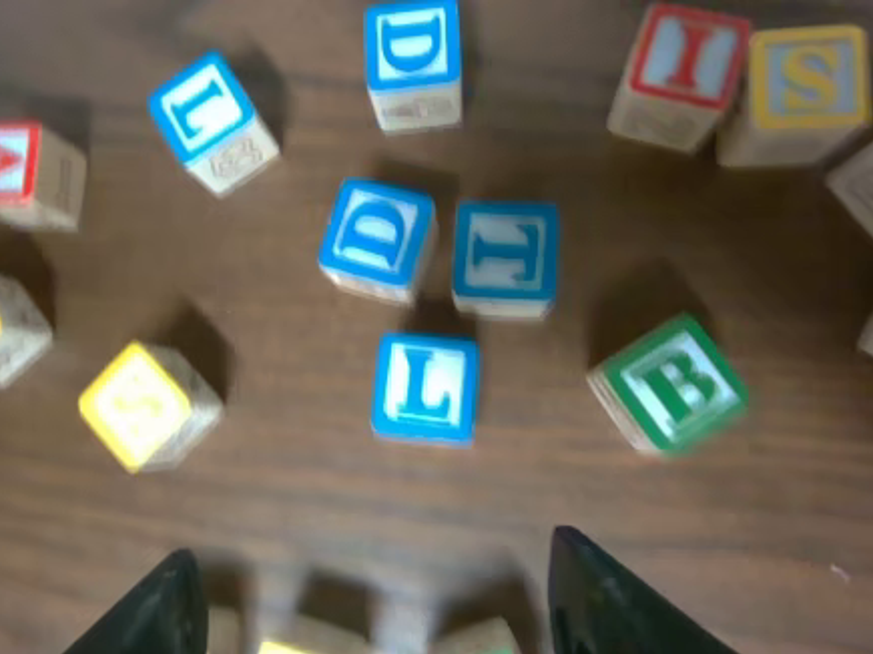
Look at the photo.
**Question:** If each half of the frame held a separate inventory, which half's inventory, left or right, would contain the blue-edged cube seen at (217, 137)?
**Answer:** left

**Question:** From the camera's view, the green-N wooden cube seen at (669, 388) is not on which side of the yellow cube seen at (133, 404): right or left?
**Answer:** left

**Question:** To keep the green-N wooden cube seen at (669, 388) from colliding with the yellow cube seen at (133, 404), which sideways direction in the image should it not be moved, left or right?
**Answer:** left

**Question:** Trimming the image upward from its lower edge, which of the green-N wooden cube seen at (669, 388) or the blue-edged cube seen at (217, 137) is the first to be trimmed off?
**Answer:** the green-N wooden cube

**Question:** Once the picture is rotated 180 degrees, which would have the larger top-origin y pixel value, the blue-edged cube seen at (217, 137) or the yellow cube seen at (133, 404)?
**Answer:** the blue-edged cube

